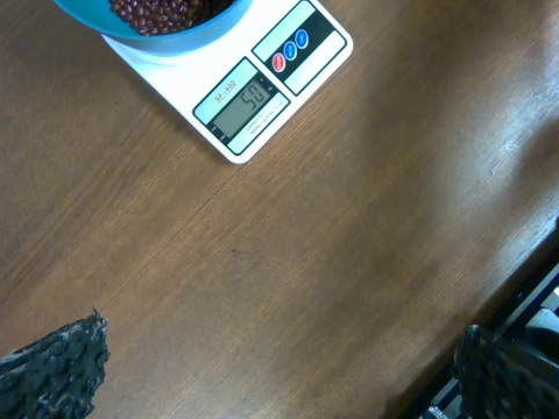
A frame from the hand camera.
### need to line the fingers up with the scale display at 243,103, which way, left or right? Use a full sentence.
In this image, the scale display at 243,103 sits on the gripper's left.

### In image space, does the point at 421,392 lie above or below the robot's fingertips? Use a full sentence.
In the photo, the point at 421,392 is below the robot's fingertips.

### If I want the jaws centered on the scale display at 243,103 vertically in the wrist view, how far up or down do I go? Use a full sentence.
In the gripper frame, the scale display at 243,103's up/down displacement from the approach line is 0.5 in up.

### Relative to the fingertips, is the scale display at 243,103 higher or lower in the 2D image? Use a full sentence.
In the 2D image, the scale display at 243,103 appears higher than the fingertips.

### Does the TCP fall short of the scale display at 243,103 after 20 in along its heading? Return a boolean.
False

